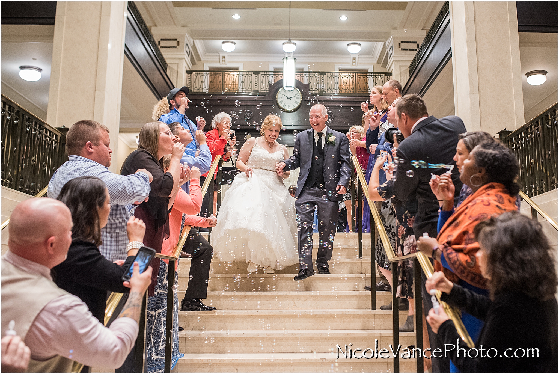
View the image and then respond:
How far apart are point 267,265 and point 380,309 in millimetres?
1223

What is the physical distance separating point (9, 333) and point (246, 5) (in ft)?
38.4

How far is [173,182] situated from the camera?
106 inches

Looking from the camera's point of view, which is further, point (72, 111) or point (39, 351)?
point (72, 111)

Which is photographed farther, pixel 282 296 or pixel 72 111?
pixel 72 111

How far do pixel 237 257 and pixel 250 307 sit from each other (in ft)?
2.22

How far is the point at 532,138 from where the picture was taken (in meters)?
5.11

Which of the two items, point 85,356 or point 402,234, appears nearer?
point 85,356

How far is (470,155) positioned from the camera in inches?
77.4

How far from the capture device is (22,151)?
16.4 feet

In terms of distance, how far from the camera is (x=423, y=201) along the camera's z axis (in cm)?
263

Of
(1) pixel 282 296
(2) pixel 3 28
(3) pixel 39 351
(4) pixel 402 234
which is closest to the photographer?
(3) pixel 39 351

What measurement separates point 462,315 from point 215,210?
4488 mm

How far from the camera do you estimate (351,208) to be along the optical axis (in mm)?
7637

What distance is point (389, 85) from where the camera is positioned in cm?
424

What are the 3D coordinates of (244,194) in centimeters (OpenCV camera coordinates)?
(-38, 8, 467)

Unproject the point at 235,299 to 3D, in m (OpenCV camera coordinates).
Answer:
(-0.41, 1.04, 3.99)

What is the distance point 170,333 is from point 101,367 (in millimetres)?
1219

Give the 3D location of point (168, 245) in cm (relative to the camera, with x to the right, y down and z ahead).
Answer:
(-82, 43, 320)

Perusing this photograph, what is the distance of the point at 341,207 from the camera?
6.57m

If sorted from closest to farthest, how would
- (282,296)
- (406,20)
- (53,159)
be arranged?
(282,296) → (53,159) → (406,20)

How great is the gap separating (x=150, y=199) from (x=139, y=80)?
7822 mm

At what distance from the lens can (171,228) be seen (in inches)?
131
